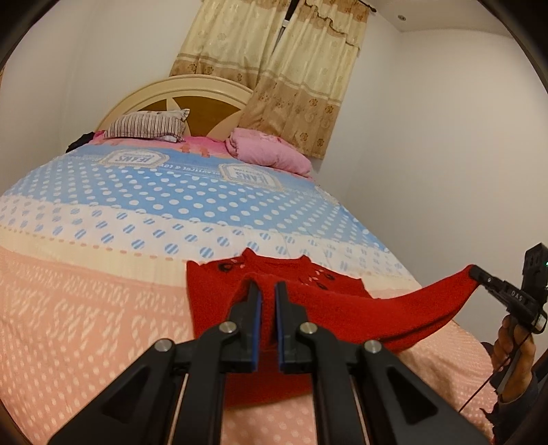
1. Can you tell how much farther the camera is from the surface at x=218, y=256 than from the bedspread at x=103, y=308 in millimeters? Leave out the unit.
192
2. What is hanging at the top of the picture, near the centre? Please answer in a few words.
Patterned beige curtains
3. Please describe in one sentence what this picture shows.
Black robotic grippers are handling a red garment laid out on a bed with a patterned cover, with pillows at the headboard and curtains behind it.
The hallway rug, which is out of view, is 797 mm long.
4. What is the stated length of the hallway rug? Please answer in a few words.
797 mm
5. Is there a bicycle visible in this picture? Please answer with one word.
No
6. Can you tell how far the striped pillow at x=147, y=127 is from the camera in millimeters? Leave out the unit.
1108
